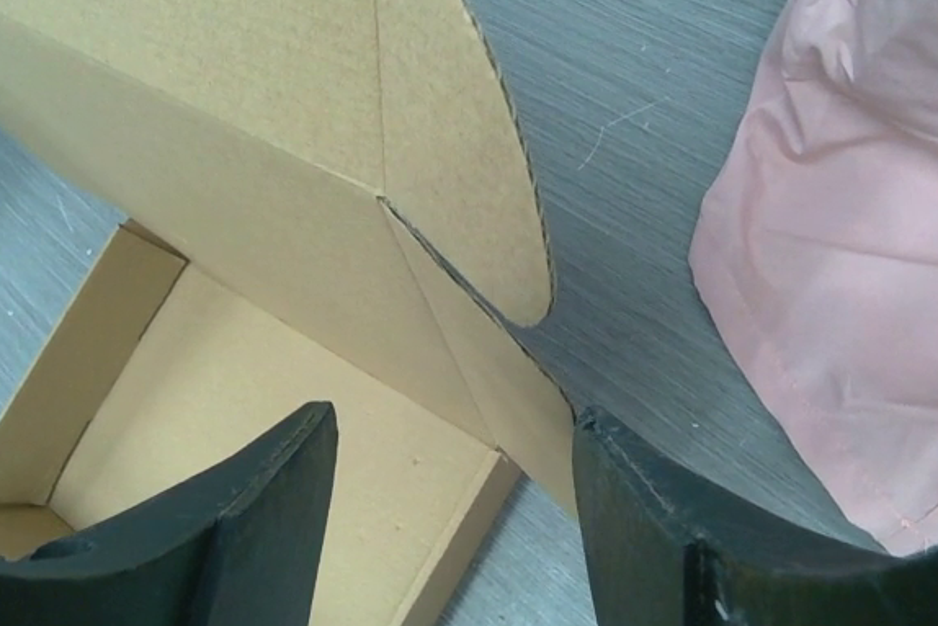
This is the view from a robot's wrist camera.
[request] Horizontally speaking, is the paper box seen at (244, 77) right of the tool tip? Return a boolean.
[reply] False
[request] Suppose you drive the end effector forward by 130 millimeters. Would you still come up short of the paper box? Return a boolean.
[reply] False
